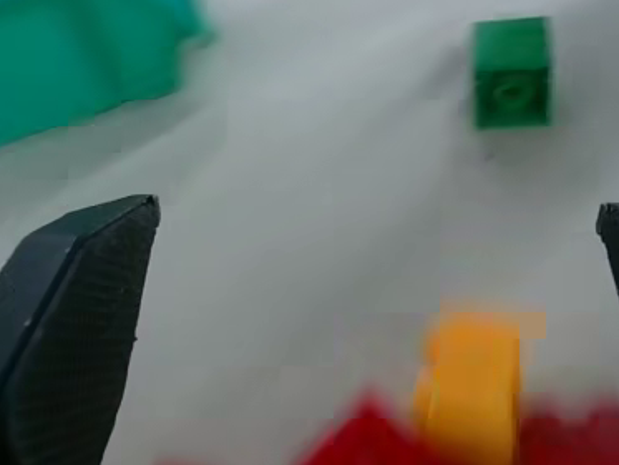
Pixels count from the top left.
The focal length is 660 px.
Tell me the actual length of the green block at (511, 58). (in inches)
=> Approximately 1.9 in.
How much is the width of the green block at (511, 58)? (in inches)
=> I'd say 1.1 in.
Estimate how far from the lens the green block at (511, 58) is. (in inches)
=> Looks like 10.5 in.
